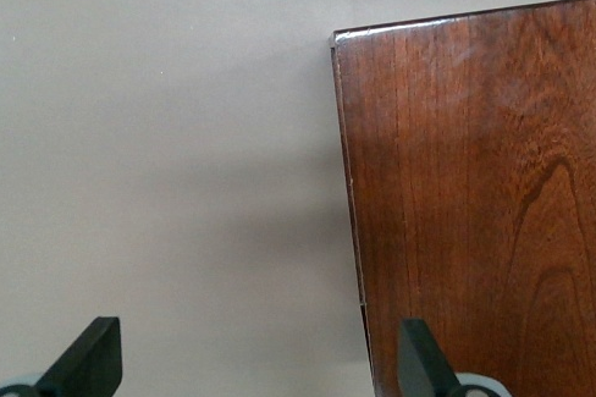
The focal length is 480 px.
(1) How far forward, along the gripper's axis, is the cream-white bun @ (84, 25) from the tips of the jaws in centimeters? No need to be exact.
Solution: Cream-white bun not visible
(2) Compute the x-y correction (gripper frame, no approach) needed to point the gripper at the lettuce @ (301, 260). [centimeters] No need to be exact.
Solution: No lettuce in this image
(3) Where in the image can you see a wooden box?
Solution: (519, 207)
